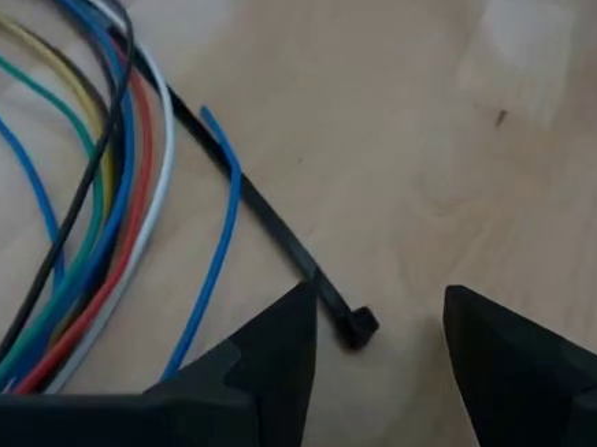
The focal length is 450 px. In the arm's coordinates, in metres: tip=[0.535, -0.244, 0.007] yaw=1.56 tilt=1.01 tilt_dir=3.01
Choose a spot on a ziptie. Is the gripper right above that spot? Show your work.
Ziptie: at (273, 231)
Where the gripper would land: (383, 305)
Gap right in the image ≈ -0.028 m
Gap up in the image ≈ 0.018 m
Image right, in the arm's axes = (cos(yaw), sin(yaw)) = (cos(1.56), sin(1.56)) = (0.011, 1.000)
Image up, in the arm's axes = (-sin(yaw), cos(yaw)) = (-1.000, 0.011)
Move = gap right × image right + gap up × image up = -0.028 × (0.011, 1.000) + 0.018 × (-1.000, 0.011) = (-0.018, -0.028) m
Goal = tip + move = (0.535, -0.244) + (-0.018, -0.028) = (0.517, -0.272) m
Distance to move = √((-0.018)² + (-0.028)²) = 0.033 m
Lined up (within 0.02 m)? 0.033 ≥ 0.02, so no
